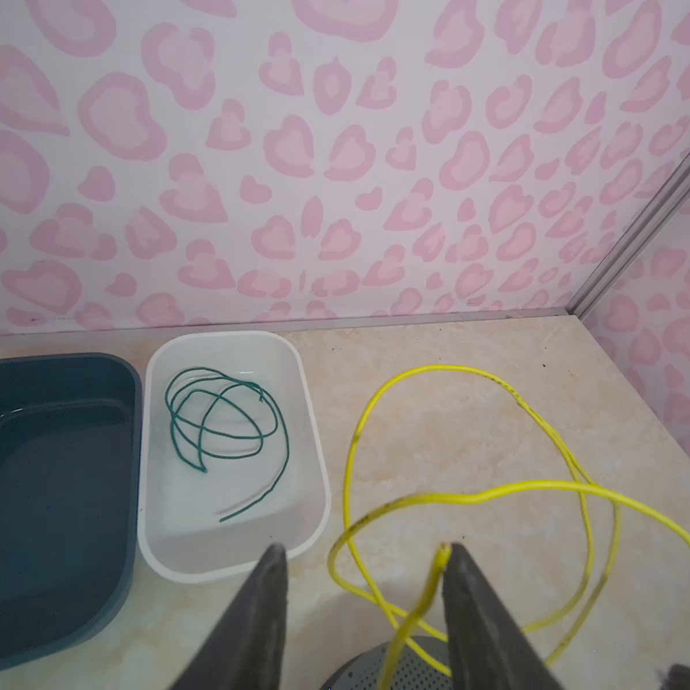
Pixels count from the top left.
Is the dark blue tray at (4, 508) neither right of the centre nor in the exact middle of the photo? yes
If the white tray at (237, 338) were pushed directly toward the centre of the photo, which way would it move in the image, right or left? right
